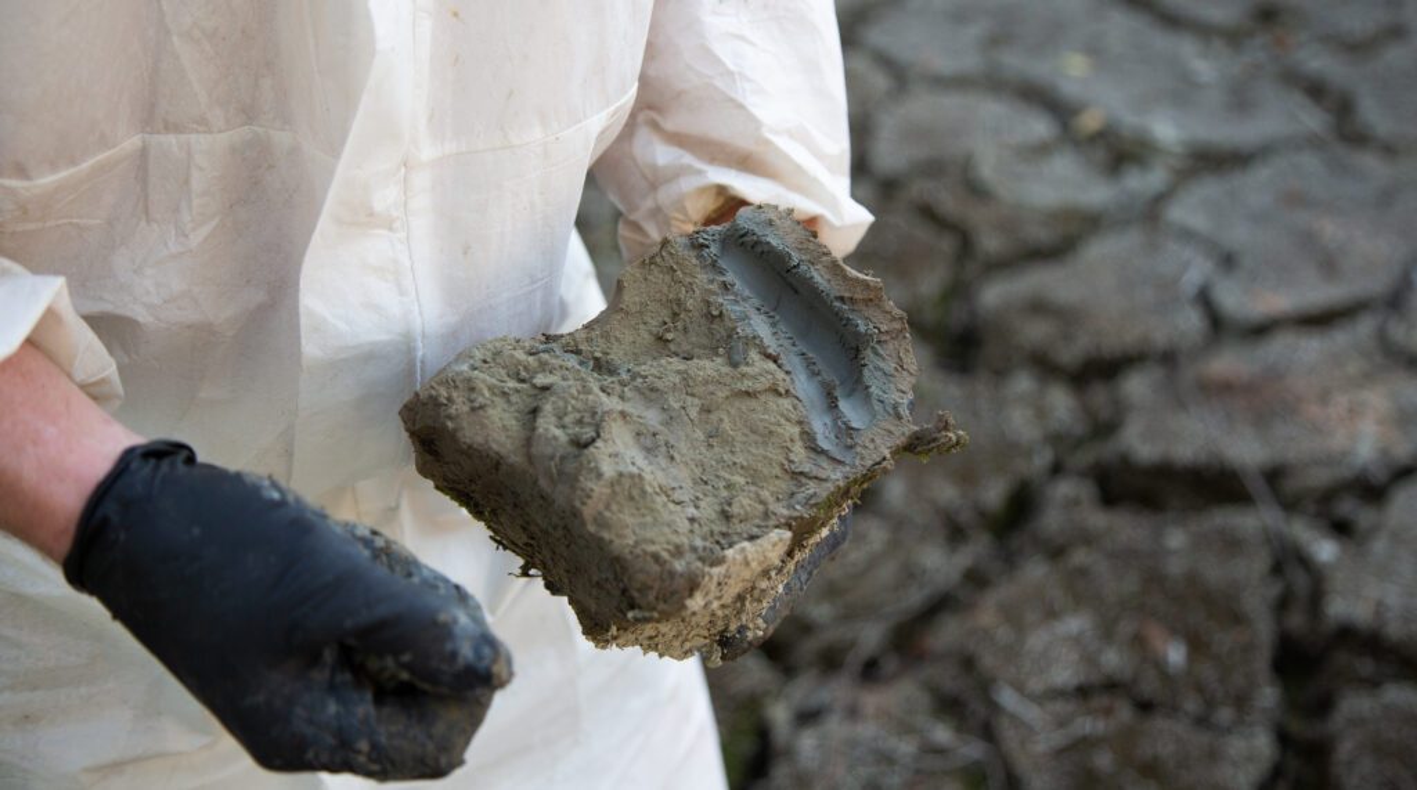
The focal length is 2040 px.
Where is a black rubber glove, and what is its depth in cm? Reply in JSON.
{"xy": [289, 620], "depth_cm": 67.2}
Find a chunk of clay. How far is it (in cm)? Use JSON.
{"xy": [682, 432], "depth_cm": 77.9}
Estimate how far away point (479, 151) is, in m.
0.78
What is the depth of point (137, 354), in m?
0.78
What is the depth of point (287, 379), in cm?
79.9
